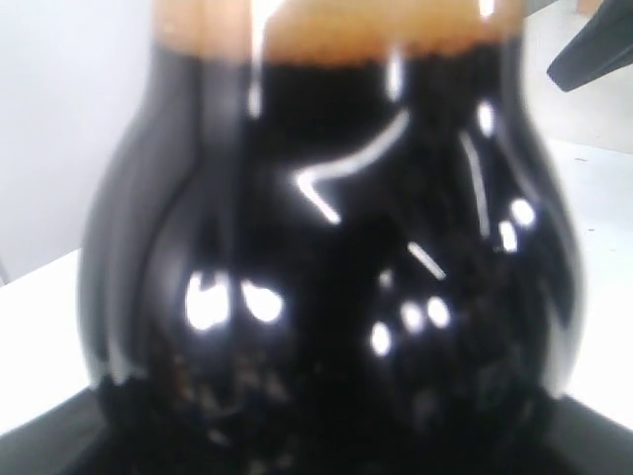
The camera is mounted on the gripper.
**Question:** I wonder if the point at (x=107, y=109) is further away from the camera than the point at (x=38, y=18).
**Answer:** yes

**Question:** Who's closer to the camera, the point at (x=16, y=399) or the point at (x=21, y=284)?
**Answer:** the point at (x=16, y=399)

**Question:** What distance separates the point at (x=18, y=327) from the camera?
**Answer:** Somewhere near 42.1 centimetres.

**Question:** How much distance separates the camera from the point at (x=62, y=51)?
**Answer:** About 70.2 centimetres from the camera.

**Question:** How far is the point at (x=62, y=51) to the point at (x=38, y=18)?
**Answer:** Just about 5.4 centimetres.

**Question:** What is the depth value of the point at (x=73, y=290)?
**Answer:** Its depth is about 46.5 centimetres.

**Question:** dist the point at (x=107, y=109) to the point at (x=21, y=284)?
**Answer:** roughly 40.7 centimetres

